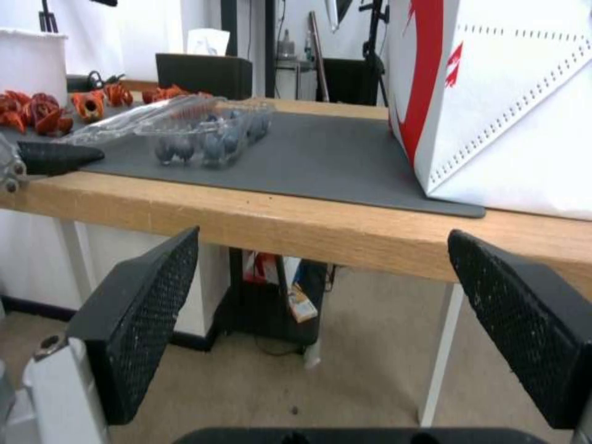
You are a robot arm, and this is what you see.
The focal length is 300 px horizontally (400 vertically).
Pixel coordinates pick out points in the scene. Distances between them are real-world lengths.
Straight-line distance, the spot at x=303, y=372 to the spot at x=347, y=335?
Approximately 26.0 cm.
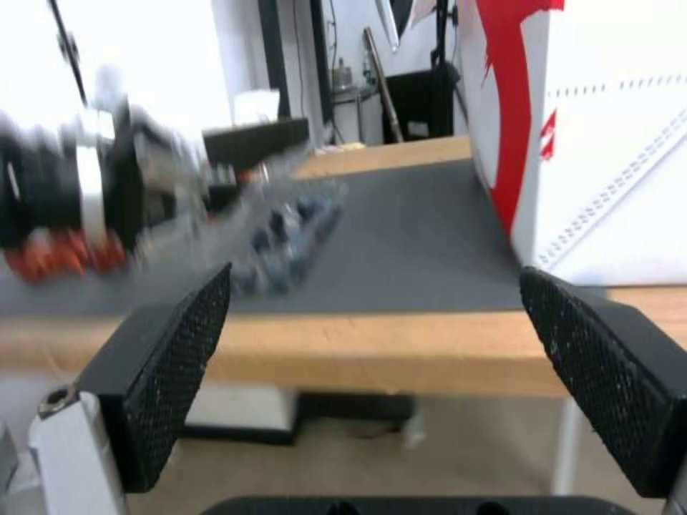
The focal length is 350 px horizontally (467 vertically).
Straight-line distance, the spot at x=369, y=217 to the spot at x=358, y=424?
Approximately 96.4 cm.
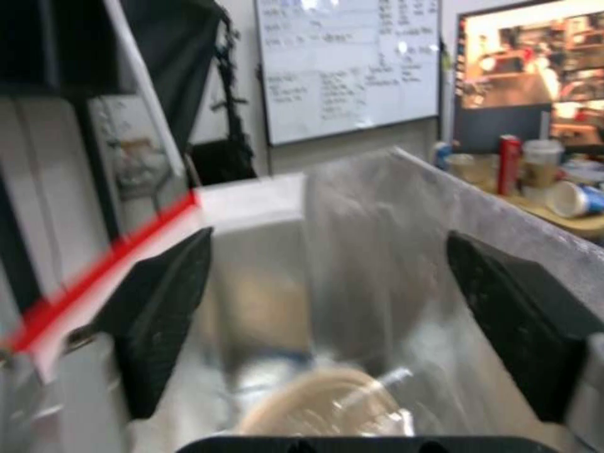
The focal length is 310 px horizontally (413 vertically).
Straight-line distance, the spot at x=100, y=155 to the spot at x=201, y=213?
Approximately 110.0 cm.
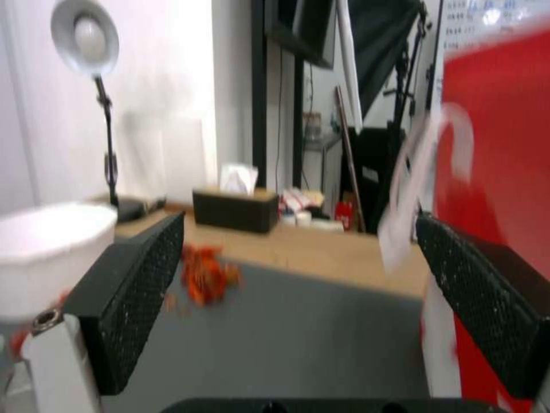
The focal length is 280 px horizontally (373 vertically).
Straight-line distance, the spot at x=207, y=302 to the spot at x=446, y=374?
Approximately 37.4 cm.
